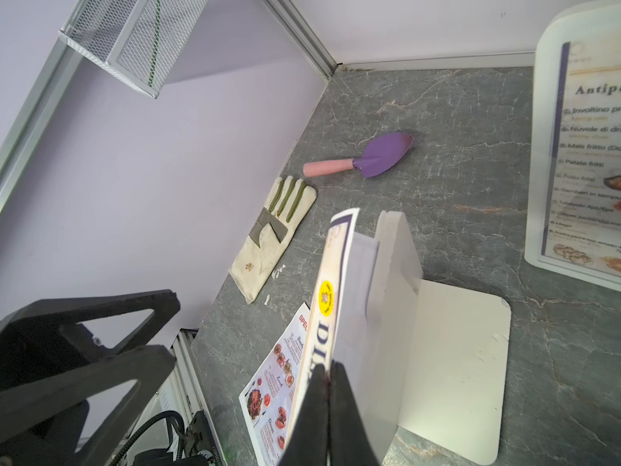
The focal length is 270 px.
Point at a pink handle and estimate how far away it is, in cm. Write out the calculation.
Location: (319, 168)
Opposite edges: (302, 170), (353, 164)
Size in the image = sqrt((353 - 302)**2 + (170 - 164)**2) = 51 px
Actual size ~ 10.1 cm
Depth = focal length * actual size / size in the image = 270 * 10.1 / 51 = 53.5 cm
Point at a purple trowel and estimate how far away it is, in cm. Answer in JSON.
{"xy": [387, 146], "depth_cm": 43.6}
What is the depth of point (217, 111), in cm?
54.7
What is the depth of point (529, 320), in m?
0.262
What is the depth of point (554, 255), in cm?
24.4
